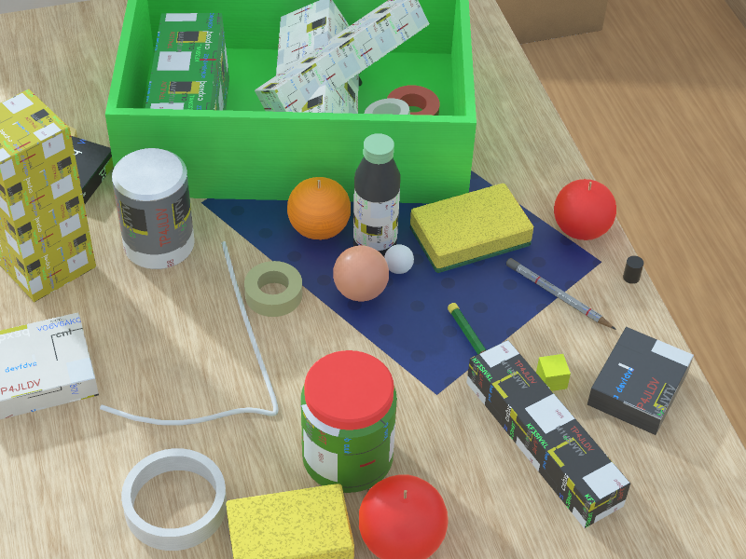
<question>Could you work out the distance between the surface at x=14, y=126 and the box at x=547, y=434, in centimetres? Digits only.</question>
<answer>57</answer>
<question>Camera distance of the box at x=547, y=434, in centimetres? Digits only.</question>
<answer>125</answer>
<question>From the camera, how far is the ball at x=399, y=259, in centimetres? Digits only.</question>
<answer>140</answer>
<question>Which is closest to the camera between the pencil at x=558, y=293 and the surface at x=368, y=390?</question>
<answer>surface at x=368, y=390</answer>
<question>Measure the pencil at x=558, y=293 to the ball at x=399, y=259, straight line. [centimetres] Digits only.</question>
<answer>17</answer>
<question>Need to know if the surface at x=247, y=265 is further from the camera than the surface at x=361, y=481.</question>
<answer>yes</answer>
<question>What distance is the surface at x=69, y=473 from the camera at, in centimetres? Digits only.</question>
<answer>125</answer>
